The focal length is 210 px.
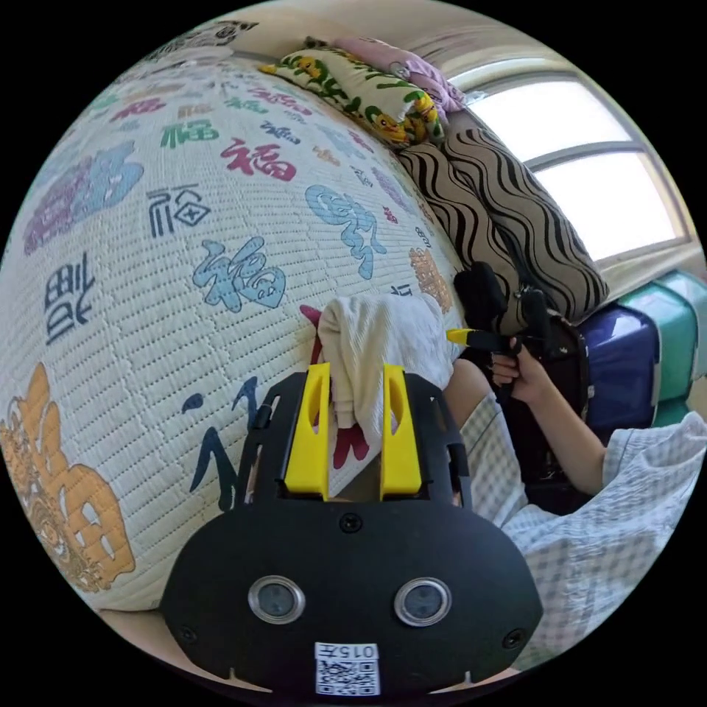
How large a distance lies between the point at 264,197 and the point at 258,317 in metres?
0.141

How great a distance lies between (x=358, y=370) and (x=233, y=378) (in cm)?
9.5

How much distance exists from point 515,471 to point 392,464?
0.321m

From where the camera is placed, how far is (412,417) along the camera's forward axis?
8.3 cm

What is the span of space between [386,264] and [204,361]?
10.59 inches

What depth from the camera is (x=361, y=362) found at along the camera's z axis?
170mm

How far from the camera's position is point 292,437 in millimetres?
75

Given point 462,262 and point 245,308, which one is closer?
point 245,308

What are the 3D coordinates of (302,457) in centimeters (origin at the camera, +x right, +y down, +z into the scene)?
(-1.9, 3.5, 6.9)

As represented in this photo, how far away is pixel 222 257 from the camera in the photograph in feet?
0.437

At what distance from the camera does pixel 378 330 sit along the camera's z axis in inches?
6.89

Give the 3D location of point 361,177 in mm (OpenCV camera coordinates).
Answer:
(11, -368, 318)

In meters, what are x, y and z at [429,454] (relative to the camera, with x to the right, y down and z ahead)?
(0.027, 0.035, 0.069)

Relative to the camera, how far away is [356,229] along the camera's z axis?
259mm

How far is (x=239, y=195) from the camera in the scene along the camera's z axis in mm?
147

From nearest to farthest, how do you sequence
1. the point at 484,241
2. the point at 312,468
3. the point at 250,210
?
the point at 312,468 → the point at 250,210 → the point at 484,241

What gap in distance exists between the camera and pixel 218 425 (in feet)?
0.377

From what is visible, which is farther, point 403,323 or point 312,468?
point 403,323

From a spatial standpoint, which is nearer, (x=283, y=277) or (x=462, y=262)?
(x=283, y=277)

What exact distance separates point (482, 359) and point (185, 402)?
690 millimetres

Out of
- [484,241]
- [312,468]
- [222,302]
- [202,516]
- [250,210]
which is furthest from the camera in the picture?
[484,241]

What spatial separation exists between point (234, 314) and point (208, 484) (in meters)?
0.120

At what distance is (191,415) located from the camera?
104mm
